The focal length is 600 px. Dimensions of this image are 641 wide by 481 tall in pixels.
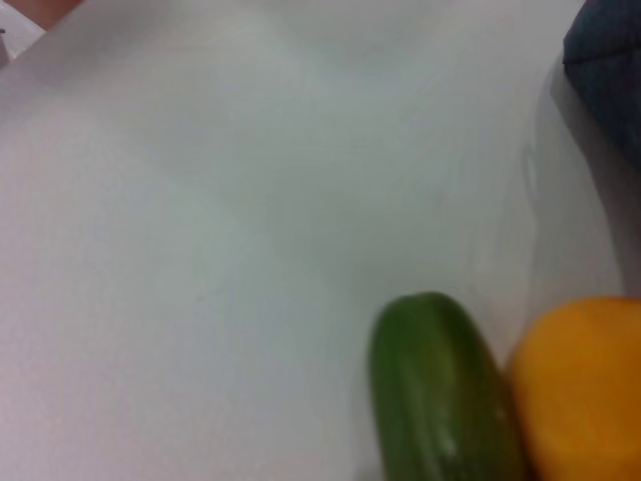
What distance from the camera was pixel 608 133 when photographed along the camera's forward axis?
28.0 centimetres

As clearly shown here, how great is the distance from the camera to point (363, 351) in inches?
8.93

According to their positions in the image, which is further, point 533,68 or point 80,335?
point 533,68

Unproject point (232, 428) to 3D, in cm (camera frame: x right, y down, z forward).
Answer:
(-3.2, 6.3, 20.7)

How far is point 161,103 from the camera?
9.17 inches

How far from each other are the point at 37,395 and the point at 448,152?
7.14 inches

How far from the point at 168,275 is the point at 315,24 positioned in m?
0.126

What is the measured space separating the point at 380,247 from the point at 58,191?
0.119 m

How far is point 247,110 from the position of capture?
242 mm

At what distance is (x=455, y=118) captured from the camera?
0.881 feet

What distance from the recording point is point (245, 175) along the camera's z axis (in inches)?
9.19

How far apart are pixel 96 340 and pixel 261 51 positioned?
0.430 feet

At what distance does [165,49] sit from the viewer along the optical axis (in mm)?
240

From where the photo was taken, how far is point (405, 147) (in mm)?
257

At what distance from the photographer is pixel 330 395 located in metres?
0.219

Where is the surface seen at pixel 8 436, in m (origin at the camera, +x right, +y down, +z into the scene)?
(-0.098, 0.060, 0.188)

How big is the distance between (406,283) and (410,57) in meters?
0.104

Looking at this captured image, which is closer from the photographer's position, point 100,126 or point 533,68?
point 100,126

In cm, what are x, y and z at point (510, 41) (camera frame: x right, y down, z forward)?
(8.6, -9.5, 28.9)

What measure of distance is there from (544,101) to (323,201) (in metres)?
0.123
